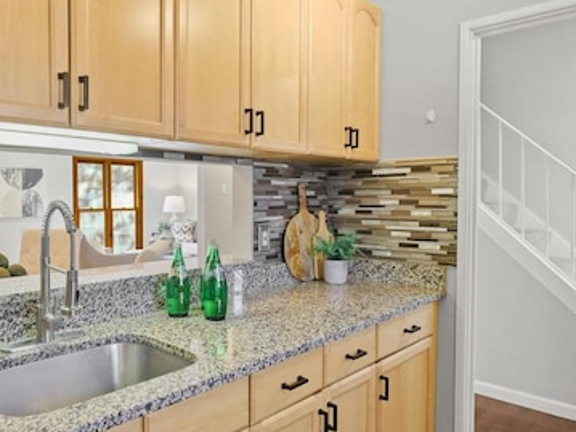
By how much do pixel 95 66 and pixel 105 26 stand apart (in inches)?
4.8

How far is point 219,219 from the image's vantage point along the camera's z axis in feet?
8.03

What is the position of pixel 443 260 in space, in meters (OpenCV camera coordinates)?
(0.70, 0.21, 2.45)

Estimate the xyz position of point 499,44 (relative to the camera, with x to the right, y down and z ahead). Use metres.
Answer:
(1.46, -1.20, 3.79)

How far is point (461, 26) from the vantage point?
2.39m

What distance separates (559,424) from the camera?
3.14m

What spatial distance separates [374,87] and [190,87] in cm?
121

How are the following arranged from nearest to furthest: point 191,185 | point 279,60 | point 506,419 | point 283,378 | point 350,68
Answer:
1. point 283,378
2. point 279,60
3. point 350,68
4. point 506,419
5. point 191,185

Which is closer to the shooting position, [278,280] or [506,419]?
[278,280]

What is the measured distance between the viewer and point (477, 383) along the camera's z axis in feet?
11.7

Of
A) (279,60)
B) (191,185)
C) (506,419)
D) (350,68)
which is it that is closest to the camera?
(279,60)

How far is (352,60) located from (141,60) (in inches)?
46.8

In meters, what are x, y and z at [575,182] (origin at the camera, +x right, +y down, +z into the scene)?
(1.89, -0.23, 3.68)

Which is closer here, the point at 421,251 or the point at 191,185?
the point at 421,251

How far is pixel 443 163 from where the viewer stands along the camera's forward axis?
2.44 metres

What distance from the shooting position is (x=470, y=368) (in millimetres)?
2433

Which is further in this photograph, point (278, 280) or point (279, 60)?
point (278, 280)

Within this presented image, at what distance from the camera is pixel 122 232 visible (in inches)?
185

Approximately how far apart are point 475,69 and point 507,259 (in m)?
1.51

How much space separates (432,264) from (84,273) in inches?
61.3

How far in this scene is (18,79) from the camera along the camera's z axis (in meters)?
1.19

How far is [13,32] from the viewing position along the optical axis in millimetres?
1178

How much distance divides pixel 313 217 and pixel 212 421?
4.86 ft
